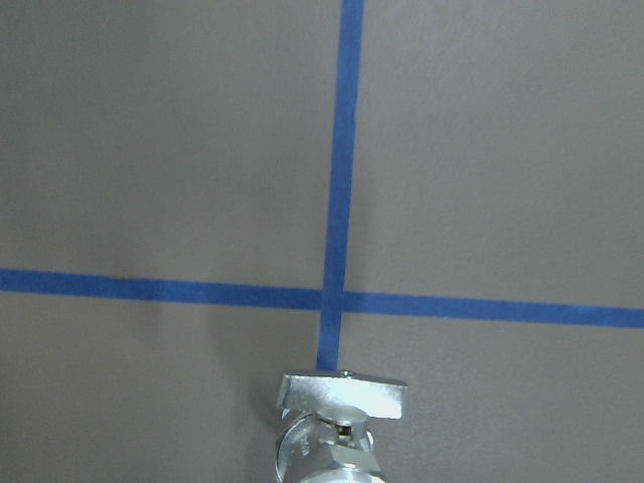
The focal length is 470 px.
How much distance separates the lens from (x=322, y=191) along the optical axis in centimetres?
27.6

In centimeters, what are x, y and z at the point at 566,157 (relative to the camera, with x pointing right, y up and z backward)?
(15.2, 5.4, -29.1)

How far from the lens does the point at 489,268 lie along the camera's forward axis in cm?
28.8

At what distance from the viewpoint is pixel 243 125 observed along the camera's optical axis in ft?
0.889

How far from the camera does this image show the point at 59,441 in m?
0.268

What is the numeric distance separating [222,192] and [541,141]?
197mm

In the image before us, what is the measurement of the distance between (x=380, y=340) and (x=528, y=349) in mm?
95

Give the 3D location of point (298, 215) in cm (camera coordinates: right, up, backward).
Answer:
(-1.4, 1.6, -27.5)

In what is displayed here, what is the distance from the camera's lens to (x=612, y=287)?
29.7 centimetres

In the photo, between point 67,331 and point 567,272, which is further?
point 567,272

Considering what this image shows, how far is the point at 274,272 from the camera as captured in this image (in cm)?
27.5

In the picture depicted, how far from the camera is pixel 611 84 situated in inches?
11.50

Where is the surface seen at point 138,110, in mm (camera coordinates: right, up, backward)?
(-104, 76, -266)

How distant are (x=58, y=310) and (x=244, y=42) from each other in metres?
0.186

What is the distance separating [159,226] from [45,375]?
10.7 centimetres

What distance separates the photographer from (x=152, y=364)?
27.0cm

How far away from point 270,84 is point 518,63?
152 mm

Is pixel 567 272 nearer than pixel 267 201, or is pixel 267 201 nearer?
pixel 267 201

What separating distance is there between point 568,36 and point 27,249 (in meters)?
0.345

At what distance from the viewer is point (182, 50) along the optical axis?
0.876 feet

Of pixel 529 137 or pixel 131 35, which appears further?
pixel 529 137
